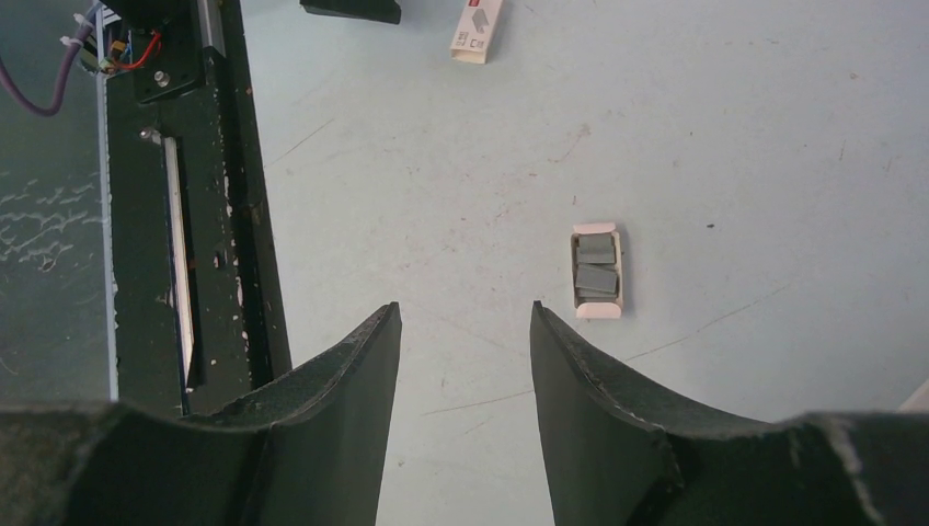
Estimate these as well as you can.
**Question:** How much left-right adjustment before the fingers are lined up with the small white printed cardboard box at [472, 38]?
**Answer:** 0.6 cm to the right.

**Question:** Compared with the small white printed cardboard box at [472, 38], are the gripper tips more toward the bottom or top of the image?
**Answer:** Bottom.

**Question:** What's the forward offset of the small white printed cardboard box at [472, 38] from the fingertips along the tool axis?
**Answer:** 29.8 cm.

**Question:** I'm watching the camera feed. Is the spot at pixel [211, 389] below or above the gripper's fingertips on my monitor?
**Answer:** Below.

